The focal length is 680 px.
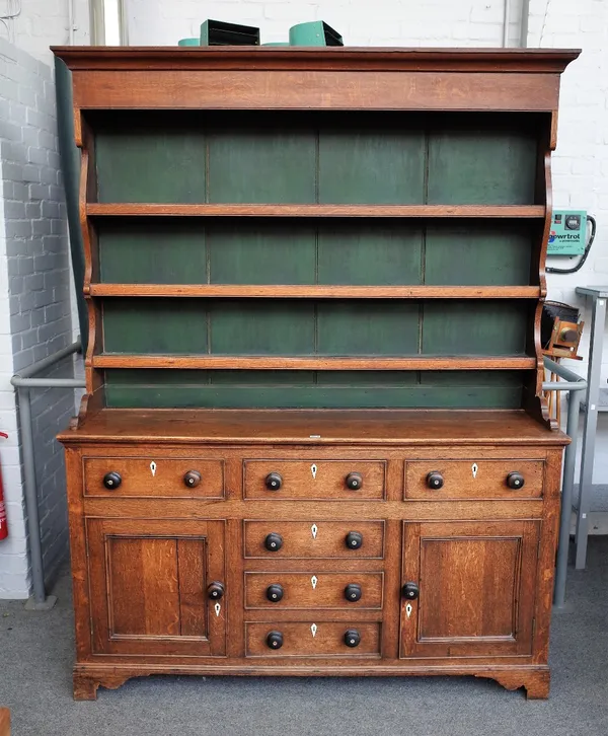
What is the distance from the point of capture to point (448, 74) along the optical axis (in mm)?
2195

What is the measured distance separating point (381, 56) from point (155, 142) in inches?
33.3

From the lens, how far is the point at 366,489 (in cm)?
221

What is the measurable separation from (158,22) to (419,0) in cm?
113

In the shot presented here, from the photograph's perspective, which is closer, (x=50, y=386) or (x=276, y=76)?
(x=276, y=76)

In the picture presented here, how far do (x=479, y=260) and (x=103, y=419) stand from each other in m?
1.47

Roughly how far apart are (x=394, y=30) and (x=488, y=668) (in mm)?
2582

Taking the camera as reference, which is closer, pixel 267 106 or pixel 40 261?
pixel 267 106

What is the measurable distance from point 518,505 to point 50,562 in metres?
2.08

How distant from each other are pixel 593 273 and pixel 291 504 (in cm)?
195

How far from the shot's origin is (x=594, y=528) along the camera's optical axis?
349cm

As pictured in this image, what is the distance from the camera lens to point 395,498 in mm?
2211

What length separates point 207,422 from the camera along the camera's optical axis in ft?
7.72

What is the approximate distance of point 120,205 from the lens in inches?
89.3

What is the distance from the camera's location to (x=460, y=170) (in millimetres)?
2457

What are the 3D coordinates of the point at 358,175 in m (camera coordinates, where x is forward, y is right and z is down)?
(2.47, 0.20, -0.70)

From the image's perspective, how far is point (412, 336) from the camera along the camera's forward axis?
2570mm

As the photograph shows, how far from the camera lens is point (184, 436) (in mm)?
2184

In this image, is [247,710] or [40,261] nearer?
[247,710]

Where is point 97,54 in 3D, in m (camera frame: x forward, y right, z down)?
(2.15, -0.65, -0.99)

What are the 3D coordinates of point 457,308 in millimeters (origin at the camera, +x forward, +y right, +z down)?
(2549, 573, -221)
